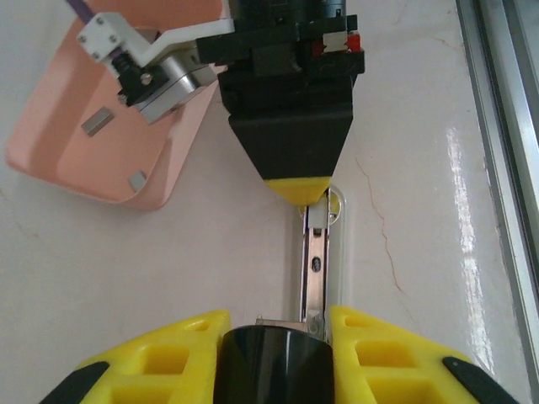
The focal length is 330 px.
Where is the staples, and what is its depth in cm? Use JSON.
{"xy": [97, 123], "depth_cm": 28.4}
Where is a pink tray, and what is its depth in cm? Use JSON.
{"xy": [50, 126], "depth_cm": 27.4}
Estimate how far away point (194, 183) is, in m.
0.258
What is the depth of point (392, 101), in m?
0.247
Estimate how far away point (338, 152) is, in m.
0.159
